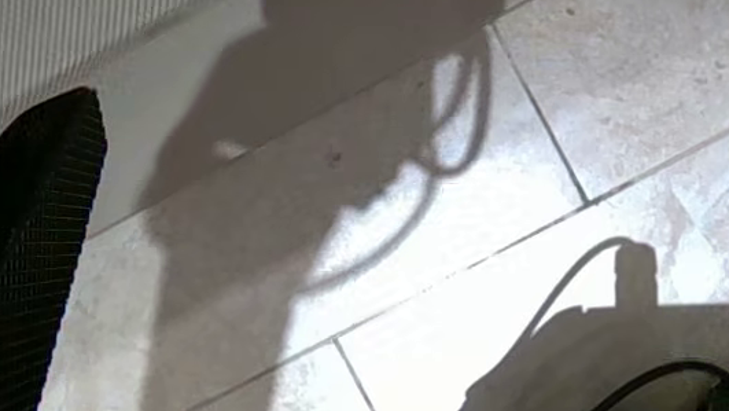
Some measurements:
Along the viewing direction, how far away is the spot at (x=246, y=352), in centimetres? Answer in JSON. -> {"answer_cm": 59.3}
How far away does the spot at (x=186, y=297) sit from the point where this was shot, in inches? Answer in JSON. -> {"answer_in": 23.1}
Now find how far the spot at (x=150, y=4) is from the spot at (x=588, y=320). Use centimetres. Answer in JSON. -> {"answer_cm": 47.6}
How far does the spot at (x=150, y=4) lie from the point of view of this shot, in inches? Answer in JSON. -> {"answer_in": 6.7}
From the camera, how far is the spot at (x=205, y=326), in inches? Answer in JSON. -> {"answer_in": 23.2}
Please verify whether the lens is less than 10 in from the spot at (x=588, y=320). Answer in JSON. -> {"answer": false}
